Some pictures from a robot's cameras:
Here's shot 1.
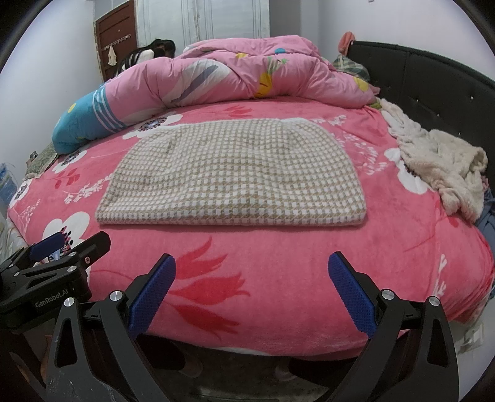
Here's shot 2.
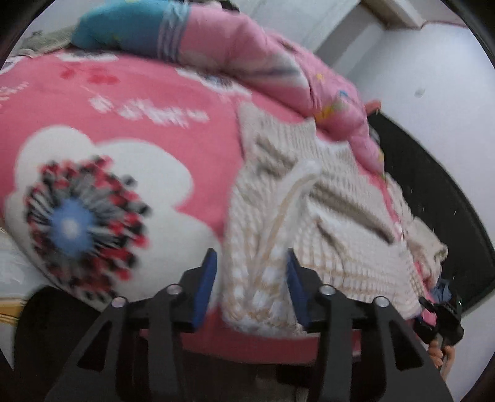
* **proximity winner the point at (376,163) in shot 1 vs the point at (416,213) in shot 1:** the point at (416,213) in shot 1
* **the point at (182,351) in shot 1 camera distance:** 47cm
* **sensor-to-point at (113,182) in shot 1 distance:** 29cm
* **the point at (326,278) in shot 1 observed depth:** 20cm
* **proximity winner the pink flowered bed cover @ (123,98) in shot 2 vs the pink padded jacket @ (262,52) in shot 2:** the pink flowered bed cover
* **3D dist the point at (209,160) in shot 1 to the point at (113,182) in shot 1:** 20cm
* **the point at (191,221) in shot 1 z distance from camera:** 25cm
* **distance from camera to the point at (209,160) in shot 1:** 30cm
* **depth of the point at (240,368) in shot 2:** 46cm
